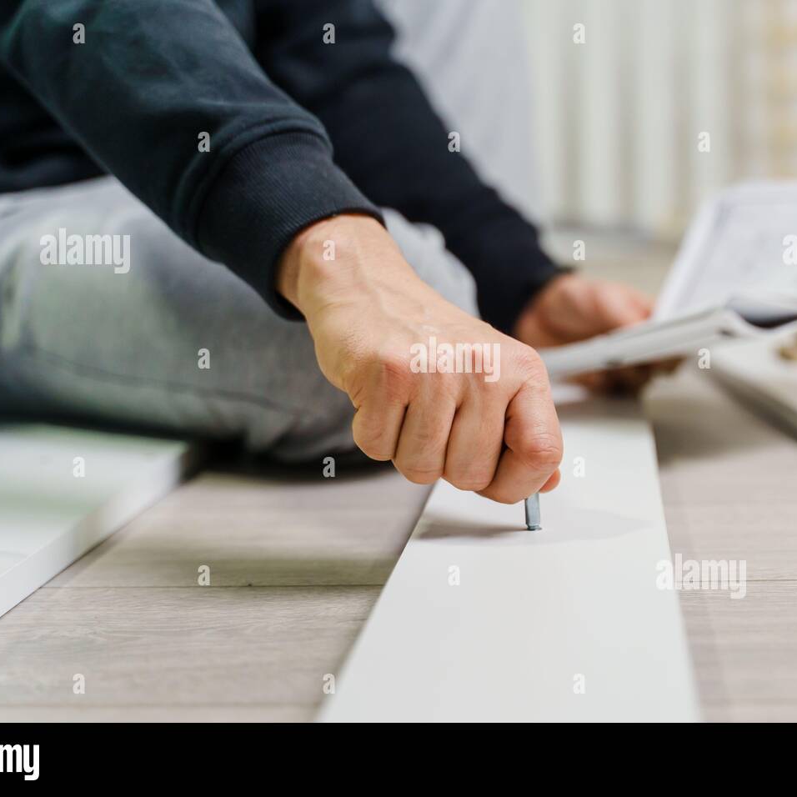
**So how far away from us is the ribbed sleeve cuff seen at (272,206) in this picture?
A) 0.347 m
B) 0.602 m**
B

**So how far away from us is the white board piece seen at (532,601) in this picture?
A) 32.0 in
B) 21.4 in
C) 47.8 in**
B

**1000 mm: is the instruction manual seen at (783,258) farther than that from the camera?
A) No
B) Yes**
A

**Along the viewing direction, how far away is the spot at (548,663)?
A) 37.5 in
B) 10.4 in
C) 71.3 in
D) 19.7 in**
D

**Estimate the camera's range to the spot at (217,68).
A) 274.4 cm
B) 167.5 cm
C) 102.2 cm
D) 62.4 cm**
D

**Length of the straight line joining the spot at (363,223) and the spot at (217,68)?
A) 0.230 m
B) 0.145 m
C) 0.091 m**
C

